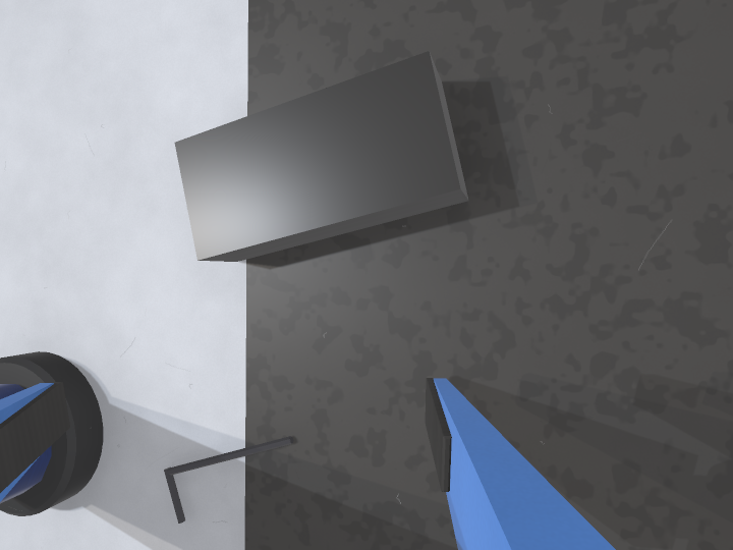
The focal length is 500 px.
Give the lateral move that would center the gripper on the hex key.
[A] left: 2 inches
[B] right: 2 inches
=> A
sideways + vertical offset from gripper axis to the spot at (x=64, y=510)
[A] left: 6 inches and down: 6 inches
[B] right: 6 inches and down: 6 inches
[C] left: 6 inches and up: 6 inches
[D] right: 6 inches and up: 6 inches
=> A
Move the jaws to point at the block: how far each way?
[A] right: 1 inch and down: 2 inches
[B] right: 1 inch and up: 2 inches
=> B
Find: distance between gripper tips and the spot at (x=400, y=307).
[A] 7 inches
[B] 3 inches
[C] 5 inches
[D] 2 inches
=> C
